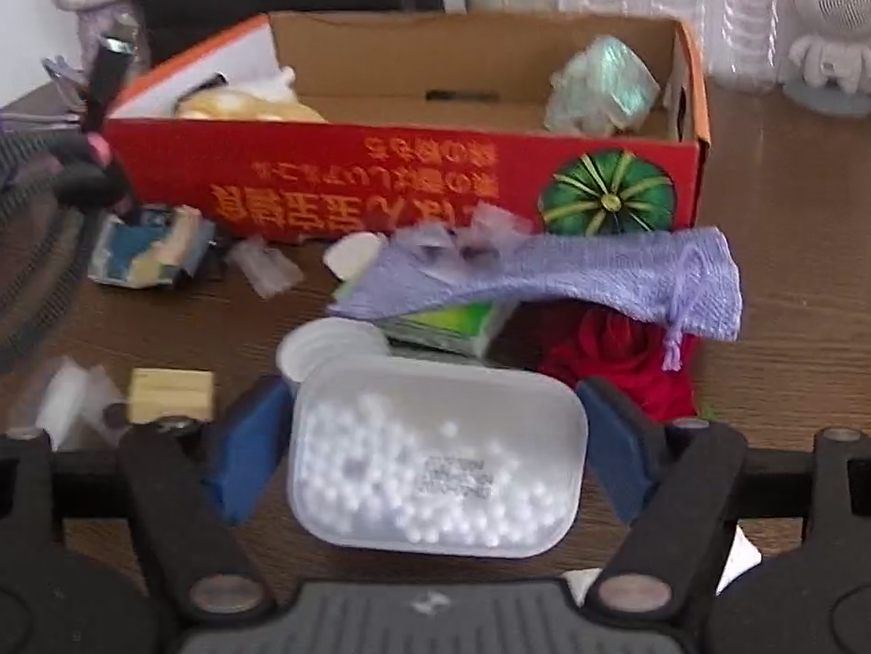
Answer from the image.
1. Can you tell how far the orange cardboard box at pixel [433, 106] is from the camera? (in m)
Approximately 0.500 metres.
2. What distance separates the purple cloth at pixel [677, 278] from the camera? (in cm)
Estimated at 21.6 centimetres.
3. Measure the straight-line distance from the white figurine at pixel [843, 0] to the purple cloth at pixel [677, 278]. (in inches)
It comes to 14.1 inches.
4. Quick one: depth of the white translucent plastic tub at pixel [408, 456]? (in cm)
Somewhere near 11.7 centimetres.
